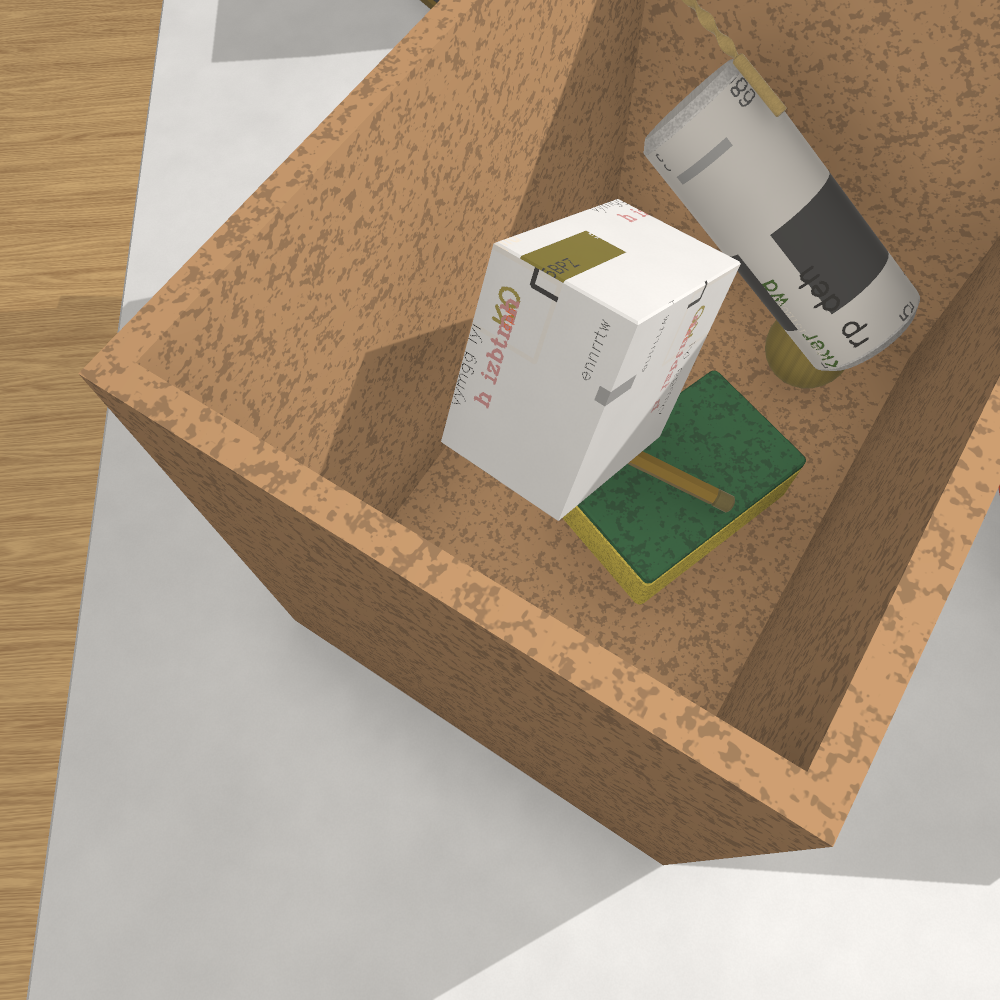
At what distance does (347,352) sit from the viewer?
30.5 centimetres

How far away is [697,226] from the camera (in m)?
0.470

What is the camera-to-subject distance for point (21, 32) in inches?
74.87

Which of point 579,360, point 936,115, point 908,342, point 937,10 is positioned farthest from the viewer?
point 908,342

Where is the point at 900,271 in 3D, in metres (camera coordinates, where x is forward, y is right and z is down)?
(0.373, 0.173, -0.099)

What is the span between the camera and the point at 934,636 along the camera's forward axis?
40.3cm

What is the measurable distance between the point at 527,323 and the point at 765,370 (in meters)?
0.213

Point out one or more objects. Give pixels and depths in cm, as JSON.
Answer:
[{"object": "sponge", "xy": [671, 520], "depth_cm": 38.5}, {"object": "can", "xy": [782, 222], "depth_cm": 35.4}]

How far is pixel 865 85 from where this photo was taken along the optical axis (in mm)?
352

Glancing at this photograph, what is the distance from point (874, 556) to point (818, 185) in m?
0.190

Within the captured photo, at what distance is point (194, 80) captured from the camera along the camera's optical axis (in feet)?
1.848

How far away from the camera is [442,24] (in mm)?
260

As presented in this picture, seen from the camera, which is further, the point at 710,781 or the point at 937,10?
the point at 937,10

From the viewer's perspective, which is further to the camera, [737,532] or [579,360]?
[737,532]

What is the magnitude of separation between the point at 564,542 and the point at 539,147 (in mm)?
180

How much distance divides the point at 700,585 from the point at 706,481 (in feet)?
0.175

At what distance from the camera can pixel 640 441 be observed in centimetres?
35.9

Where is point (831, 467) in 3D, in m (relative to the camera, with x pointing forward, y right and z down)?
(0.436, 0.168, -0.016)
